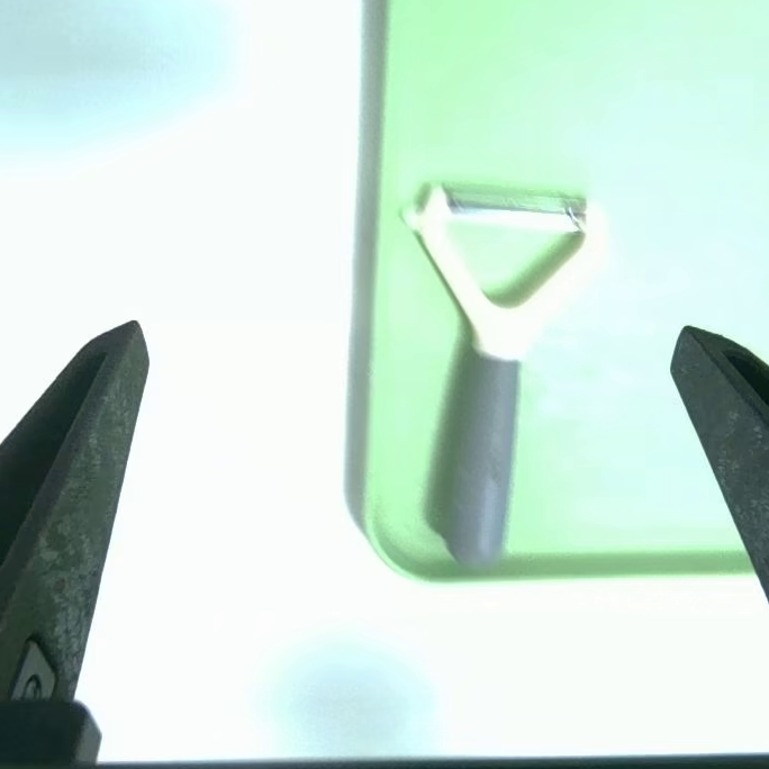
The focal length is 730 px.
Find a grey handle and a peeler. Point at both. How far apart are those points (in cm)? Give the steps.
Grey handle: pixel (485, 415), depth ≈ 26.9 cm
Peeler: pixel (479, 207), depth ≈ 26.3 cm
Offset across the image ≈ 7.6 cm
Depth offset = 26.9 − 26.3 = 0.6 cm
Straight-line distance = √(offset across the image² + depth offset²) = √(7.6² + 0.6²) = 7.6 cm
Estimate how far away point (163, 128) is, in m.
0.251
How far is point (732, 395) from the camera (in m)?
0.105
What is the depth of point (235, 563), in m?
0.296
